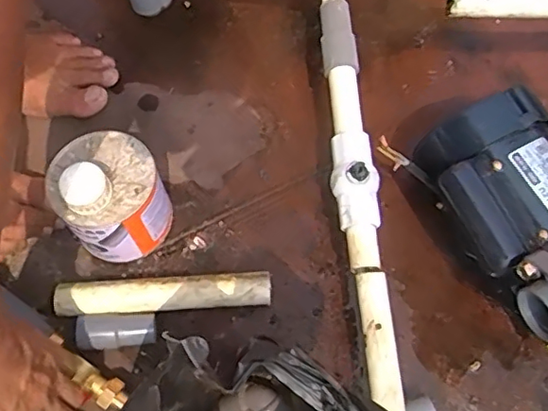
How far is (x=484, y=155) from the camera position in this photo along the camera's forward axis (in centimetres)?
50.5

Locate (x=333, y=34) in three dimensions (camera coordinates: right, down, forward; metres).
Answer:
(0.058, -0.166, 0.553)

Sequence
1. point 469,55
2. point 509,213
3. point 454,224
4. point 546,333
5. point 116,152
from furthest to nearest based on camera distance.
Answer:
point 469,55, point 454,224, point 116,152, point 509,213, point 546,333

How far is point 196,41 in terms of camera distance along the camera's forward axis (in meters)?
0.701

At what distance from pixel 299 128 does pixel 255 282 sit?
0.649ft

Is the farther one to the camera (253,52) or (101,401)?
(253,52)

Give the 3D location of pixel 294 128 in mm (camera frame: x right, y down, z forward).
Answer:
(23, -88, 654)

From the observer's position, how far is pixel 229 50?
27.51 inches

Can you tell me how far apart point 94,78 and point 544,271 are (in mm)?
498

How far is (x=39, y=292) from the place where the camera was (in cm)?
58.1

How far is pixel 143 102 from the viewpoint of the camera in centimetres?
65.6

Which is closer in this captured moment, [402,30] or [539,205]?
[539,205]

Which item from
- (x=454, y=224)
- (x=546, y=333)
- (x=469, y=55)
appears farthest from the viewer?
(x=469, y=55)

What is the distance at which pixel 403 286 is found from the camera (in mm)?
580

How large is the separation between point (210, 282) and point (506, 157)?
295 mm

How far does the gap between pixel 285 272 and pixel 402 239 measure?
0.419ft

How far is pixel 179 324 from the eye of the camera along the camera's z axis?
55.6 cm

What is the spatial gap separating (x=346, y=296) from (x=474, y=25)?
39.7 centimetres

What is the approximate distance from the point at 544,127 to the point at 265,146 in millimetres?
286

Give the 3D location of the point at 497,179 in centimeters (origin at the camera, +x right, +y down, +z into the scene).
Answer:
(19.5, -2.2, 49.8)

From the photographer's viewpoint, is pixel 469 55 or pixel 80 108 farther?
pixel 469 55

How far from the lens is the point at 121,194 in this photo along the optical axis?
0.517 meters

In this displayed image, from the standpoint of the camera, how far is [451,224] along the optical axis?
60.9 centimetres
